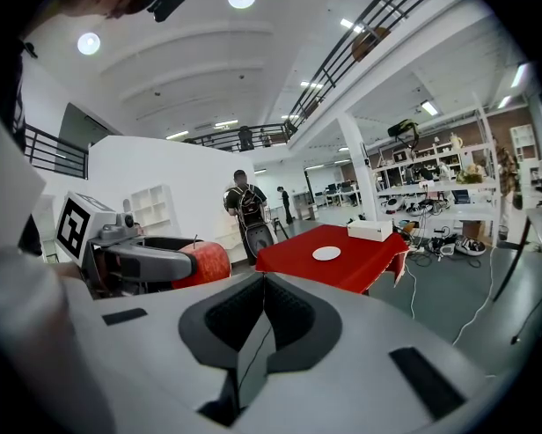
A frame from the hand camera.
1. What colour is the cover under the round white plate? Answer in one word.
Red
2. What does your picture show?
It shows a wide-angle view of a bright workshop with a red-covered table, a person standing behind it, and cluttered shelves to the right.
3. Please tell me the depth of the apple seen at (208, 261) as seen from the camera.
0.15 m.
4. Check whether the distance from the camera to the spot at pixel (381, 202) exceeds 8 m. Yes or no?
No.
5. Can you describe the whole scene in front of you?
I'm in a large, bright workshop-like room with white walls, an upper level with railings, and shelves full of equipment on the right. In front of me is a table with a red cover holding a round white plate and a white box, and a rounded red object is by a gripper on the left. A person in dark clothes stands behind the table, and another is further back.
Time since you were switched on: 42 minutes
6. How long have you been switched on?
I have been switched on for 42 minutes.
